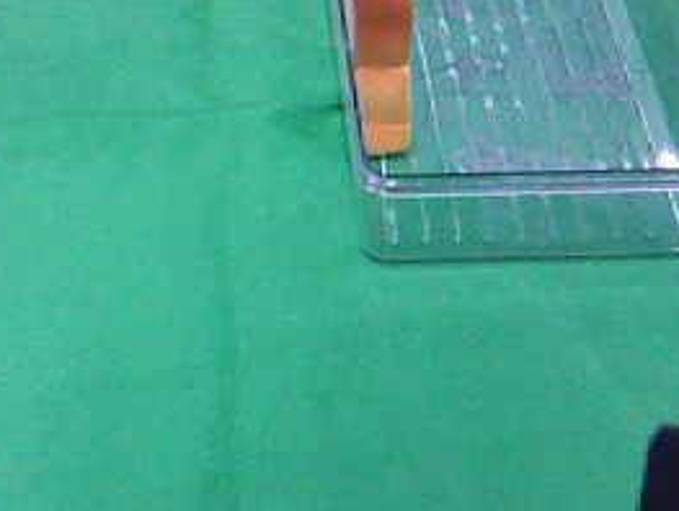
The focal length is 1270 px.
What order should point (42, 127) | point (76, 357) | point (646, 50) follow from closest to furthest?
point (76, 357) → point (42, 127) → point (646, 50)

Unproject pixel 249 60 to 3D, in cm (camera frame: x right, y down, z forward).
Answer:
(-3.6, -7.8, 50.6)

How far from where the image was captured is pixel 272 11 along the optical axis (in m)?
0.525

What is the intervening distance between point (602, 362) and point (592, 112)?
0.113 m

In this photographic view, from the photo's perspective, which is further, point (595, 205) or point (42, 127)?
point (42, 127)

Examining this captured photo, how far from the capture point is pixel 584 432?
416mm

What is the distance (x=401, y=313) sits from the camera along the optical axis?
43.8cm

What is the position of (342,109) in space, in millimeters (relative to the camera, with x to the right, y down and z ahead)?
(1, -56, 495)

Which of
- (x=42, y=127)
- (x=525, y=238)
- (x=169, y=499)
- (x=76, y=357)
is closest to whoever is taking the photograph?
(x=169, y=499)

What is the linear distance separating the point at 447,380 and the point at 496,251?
5.3 centimetres

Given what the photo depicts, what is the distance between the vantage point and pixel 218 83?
49.7 cm

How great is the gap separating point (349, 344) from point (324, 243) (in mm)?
43

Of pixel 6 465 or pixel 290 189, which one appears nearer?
pixel 6 465

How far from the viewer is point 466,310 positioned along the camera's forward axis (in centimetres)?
44.1

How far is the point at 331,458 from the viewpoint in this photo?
404mm

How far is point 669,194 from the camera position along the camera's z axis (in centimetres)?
44.1

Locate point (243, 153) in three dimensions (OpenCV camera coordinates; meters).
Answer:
(-0.036, -0.038, 0.476)

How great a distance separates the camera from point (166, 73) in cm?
50.0

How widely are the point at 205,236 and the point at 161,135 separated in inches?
2.04

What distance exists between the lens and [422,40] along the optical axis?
1.703 ft

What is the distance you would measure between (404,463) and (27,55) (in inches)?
8.92

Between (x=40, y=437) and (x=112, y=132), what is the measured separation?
13.2 centimetres

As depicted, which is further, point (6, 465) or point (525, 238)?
point (525, 238)
